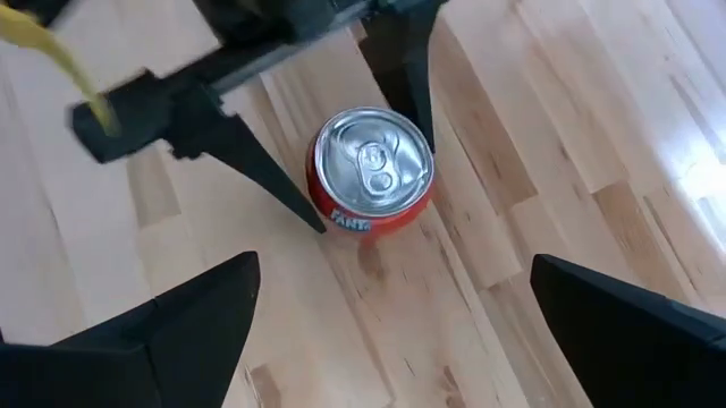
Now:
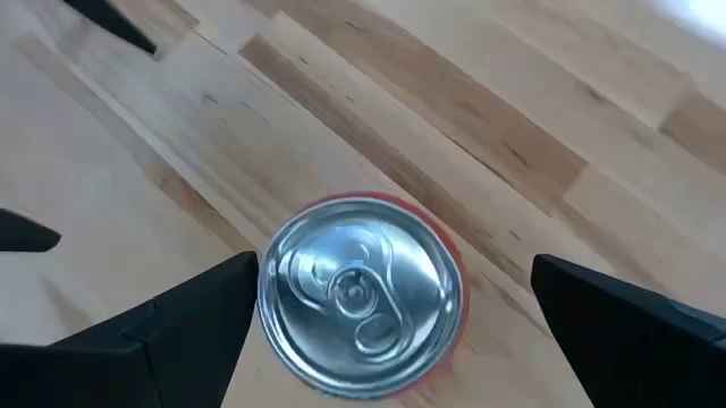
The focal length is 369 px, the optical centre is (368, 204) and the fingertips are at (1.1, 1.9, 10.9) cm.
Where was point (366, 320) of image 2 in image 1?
[376, 173]
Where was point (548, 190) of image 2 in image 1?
[504, 199]
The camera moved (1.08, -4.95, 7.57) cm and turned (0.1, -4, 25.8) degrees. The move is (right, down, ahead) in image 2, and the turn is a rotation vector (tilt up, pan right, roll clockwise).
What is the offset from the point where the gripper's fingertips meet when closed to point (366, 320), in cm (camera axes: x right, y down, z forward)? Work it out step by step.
Same point in image 1: (376, 173)
Lens distortion: small
Corrected for the turn = (376, 173) rotated by (-0.1, 4, -25.8) degrees = (387, 167)
Disparity in y = 167 - 320 = -153 px
Pixels from centre = 167 - 204 = -37 px
Depth = (focal length · move down - pixels from centre · move ahead) / disparity = (369 · (-4.95) - (-37) · 7.57) / (-153) = (-1826.55 - (-280.09)) / (-153) = -1546.46 / (-153) = 10.1 cm
Right of the camera = (x - centre x) · depth / focal length = (366 - 368) · 10.1 / 369 = -0.1 cm
Down from the camera = (y - centre y) · depth / focal length = (320 - 204) · 10.1 / 369 = 3.2 cm
From the fingertips = (right, down, depth) - fingertips = (-0.1, 3.2, 10.1) - (1.1, 1.9, 10.9) = (-1.2, 1.3, -0.8) cm
Would the fingertips close on that exact spot? yes
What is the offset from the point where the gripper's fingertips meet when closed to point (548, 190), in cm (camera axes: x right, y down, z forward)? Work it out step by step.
Same point in image 1: (504, 199)
Lens distortion: small
Corrected for the turn = (504, 199) rotated by (-0.1, 4, -25.8) degrees = (517, 133)
Disparity in y = 133 - 190 = -57 px
Pixels from centre = 133 - 204 = -71 px
Depth = (focal length · move down - pixels from centre · move ahead) / disparity = (369 · (-4.95) - (-71) · 7.57) / (-57) = (-1826.55 - (-537.47)) / (-57) = -1289.08 / (-57) = 22.6 cm
Right of the camera = (x - centre x) · depth / focal length = (548 - 368) · 22.6 / 369 = 11.0 cm
Down from the camera = (y - centre y) · depth / focal length = (190 - 204) · 22.6 / 369 = -0.9 cm
From the fingertips = (right, down, depth) - fingertips = (11.0, -0.9, 22.6) - (1.1, 1.9, 10.9) = (9.9, -2.8, 11.7) cm
Would the fingertips close on that exact spot? no
